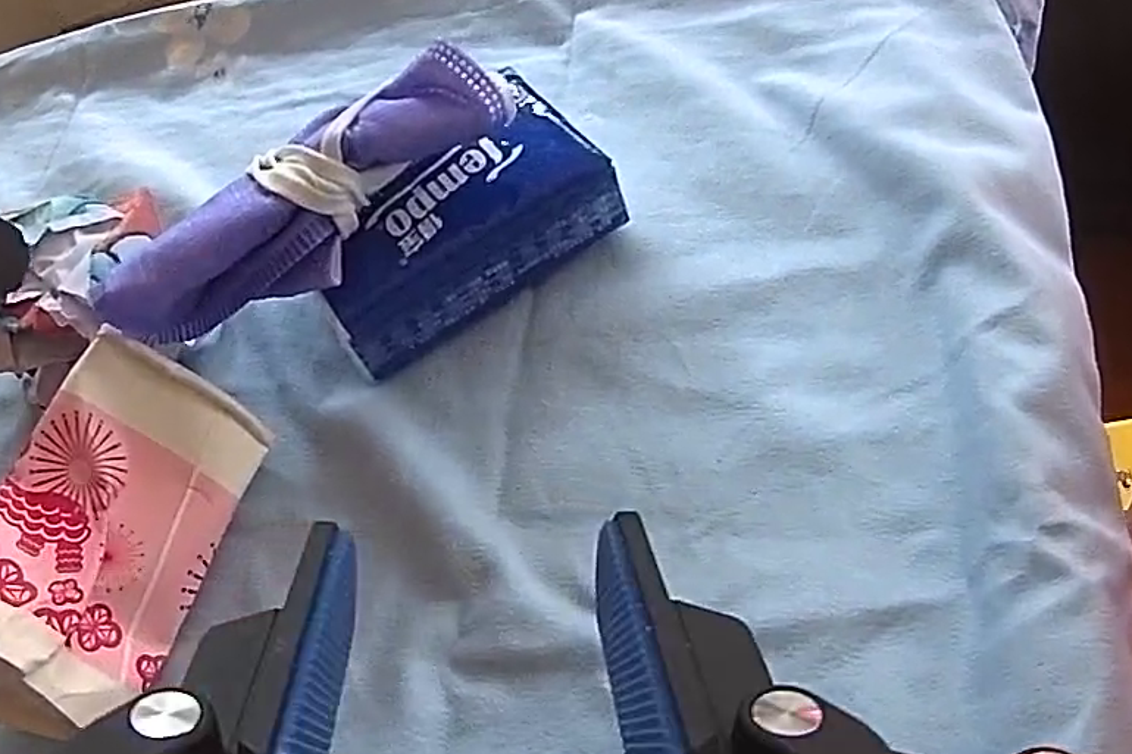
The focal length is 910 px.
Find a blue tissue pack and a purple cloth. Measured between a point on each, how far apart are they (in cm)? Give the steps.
Blue tissue pack: pixel (472, 227), depth ≈ 20.3 cm
Purple cloth: pixel (244, 247), depth ≈ 19.1 cm
Offset across the image ≈ 4.9 cm
Depth offset = 20.3 - 19.1 = 1.2 cm
Total distance = sqrt(offset across the image^2 + depth offset^2) = sqrt(4.9^2 + 1.2^2) = 5.0 cm
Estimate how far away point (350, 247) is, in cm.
20.7
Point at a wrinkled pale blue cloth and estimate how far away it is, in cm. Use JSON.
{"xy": [824, 359], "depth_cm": 18.5}
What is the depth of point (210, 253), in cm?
19.0
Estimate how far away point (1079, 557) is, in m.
0.129
